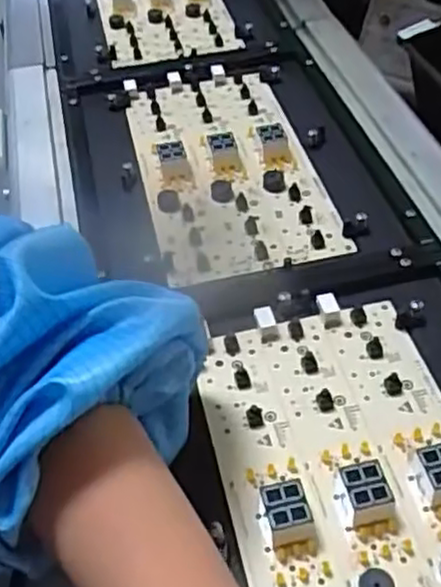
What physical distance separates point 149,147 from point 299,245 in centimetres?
17.8

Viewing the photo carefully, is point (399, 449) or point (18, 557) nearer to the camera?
point (18, 557)

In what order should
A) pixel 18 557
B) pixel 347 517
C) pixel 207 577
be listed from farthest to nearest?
pixel 347 517, pixel 18 557, pixel 207 577

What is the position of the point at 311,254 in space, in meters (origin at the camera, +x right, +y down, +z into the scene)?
(0.063, -0.027, 0.498)

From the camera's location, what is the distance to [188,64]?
687mm

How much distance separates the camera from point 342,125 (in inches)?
23.29

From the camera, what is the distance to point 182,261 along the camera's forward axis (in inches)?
19.80

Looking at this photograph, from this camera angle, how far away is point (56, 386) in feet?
0.873

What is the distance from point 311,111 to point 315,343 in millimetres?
254

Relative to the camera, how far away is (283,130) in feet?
1.897

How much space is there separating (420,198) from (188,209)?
0.176 meters

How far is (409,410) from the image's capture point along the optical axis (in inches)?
15.80

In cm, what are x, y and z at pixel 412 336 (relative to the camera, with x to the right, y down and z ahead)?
(11.9, 2.6, 44.2)

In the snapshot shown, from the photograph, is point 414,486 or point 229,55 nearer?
point 414,486

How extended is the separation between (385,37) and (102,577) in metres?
0.621

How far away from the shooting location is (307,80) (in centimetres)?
65.5

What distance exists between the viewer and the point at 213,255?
507mm

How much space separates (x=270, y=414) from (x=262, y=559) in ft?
0.275

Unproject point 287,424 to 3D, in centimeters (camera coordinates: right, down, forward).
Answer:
(3.7, 7.3, 40.1)

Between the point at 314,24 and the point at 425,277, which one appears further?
the point at 314,24

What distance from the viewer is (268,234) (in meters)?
0.518

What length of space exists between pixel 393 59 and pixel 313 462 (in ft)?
1.554

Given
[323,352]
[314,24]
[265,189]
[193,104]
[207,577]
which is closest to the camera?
[207,577]
